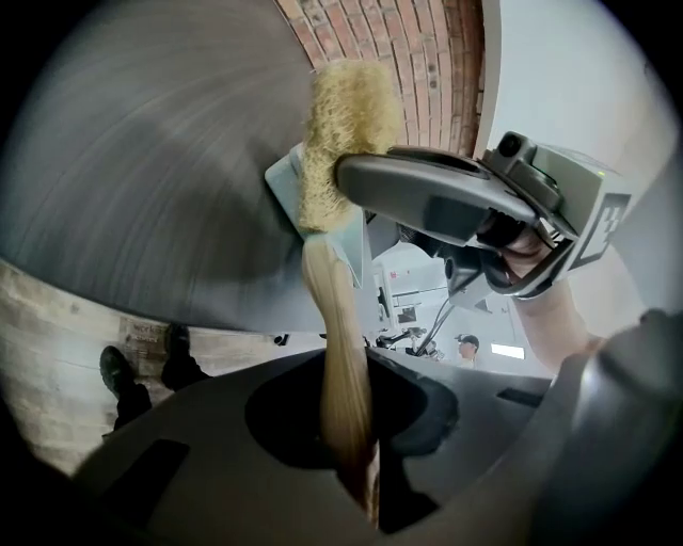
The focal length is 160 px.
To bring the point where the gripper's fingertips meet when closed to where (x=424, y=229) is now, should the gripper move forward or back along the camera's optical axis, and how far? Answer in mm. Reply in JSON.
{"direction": "back", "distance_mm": 35}

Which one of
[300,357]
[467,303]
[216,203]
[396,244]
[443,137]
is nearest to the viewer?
[216,203]

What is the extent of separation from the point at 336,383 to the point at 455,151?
3.618 ft

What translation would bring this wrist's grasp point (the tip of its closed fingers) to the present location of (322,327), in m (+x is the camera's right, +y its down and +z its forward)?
(-0.030, 0.006, 0.049)

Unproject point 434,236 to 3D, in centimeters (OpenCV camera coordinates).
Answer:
(4.6, -1.7, 7.4)

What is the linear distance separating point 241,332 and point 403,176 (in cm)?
10.6

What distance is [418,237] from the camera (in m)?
0.14

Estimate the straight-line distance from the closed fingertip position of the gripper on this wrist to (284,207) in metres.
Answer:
0.11

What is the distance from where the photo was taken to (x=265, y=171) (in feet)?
0.34

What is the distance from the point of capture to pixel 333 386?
0.232 feet

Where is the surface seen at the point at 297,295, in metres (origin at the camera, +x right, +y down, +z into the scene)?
(-0.037, 0.021, 0.125)

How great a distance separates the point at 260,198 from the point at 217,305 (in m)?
0.07

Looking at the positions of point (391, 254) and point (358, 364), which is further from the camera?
point (391, 254)

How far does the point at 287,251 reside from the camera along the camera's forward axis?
12.2 centimetres

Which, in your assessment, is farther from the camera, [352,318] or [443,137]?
[443,137]

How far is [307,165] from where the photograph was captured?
7.0 centimetres

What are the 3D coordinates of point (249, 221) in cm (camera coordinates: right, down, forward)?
(-5.6, -2.9, 8.6)

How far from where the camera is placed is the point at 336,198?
0.09 m

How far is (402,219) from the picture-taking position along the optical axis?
7.6cm

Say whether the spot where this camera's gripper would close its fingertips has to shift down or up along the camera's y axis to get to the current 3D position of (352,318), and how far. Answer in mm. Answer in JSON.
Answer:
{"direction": "up", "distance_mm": 26}

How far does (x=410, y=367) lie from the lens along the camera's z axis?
7.2cm

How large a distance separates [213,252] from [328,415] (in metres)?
0.10

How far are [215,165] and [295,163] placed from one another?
47 millimetres

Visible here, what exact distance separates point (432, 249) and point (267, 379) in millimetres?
159

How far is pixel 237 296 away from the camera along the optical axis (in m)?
0.07

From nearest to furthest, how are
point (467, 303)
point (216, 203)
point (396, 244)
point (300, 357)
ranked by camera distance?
point (216, 203), point (300, 357), point (467, 303), point (396, 244)

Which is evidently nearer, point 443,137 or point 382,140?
point 382,140
